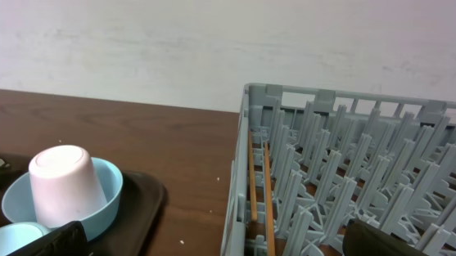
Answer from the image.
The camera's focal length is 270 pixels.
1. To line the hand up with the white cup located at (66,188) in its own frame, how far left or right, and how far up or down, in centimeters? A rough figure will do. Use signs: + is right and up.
-14, -7
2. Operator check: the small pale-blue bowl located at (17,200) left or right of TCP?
left
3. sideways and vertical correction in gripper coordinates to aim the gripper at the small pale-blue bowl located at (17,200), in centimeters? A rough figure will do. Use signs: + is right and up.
-20, -10
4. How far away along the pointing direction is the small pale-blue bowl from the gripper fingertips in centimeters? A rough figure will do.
16
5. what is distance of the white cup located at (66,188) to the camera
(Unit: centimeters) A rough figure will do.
25
